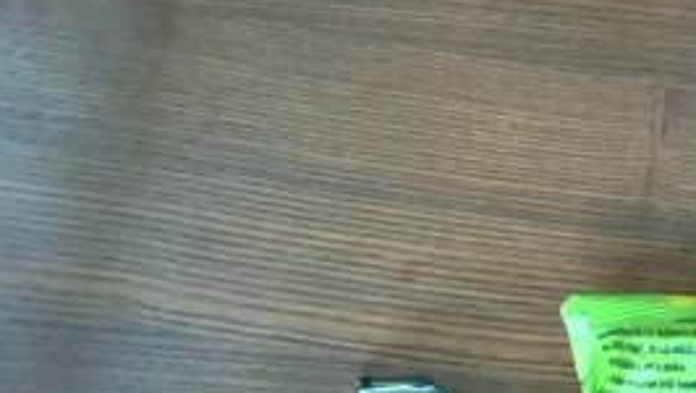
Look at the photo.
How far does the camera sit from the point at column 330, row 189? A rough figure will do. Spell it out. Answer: Eleven inches.
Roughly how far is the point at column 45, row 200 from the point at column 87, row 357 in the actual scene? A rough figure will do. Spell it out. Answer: Two inches.
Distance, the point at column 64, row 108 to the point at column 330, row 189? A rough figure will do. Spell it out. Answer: Three inches.
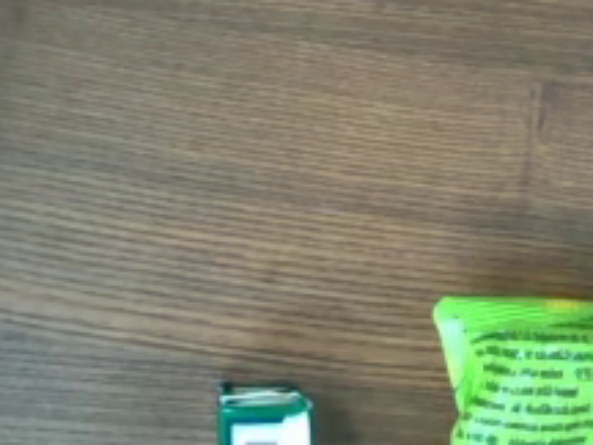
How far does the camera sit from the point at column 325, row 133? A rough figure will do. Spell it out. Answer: Eleven inches.
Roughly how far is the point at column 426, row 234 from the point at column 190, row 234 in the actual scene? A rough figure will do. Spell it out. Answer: Three inches.
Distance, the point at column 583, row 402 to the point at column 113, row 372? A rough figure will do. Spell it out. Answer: Five inches.
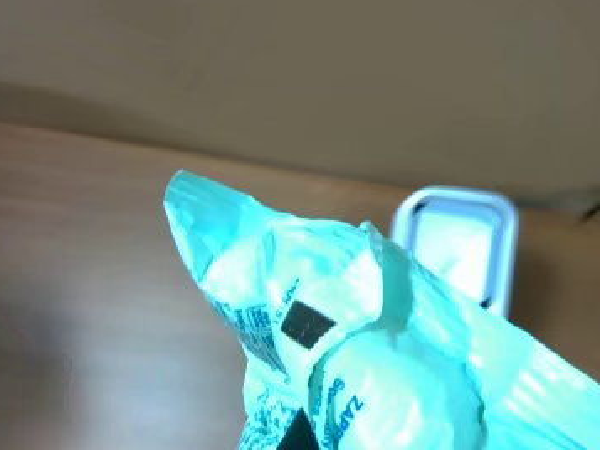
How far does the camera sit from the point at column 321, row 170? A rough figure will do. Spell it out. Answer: Twenty-two inches.
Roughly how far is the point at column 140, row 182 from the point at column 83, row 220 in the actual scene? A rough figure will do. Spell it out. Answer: Three inches.
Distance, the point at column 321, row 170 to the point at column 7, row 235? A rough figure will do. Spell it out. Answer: Thirteen inches.
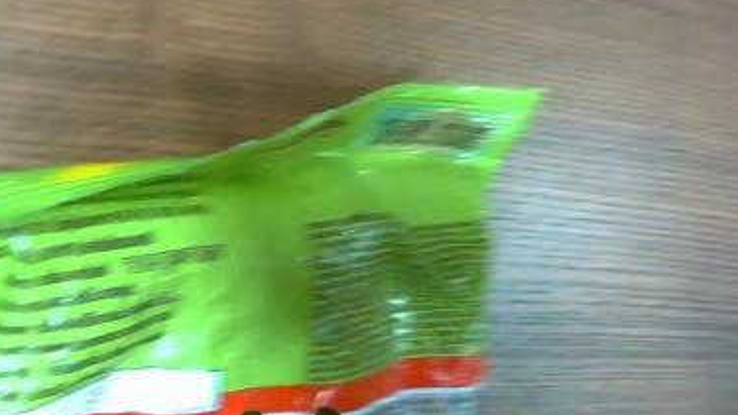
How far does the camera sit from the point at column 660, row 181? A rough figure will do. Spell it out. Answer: Nine inches.
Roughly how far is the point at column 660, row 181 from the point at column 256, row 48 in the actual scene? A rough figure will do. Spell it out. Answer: Six inches.
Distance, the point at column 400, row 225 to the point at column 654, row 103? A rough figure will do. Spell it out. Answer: Four inches.
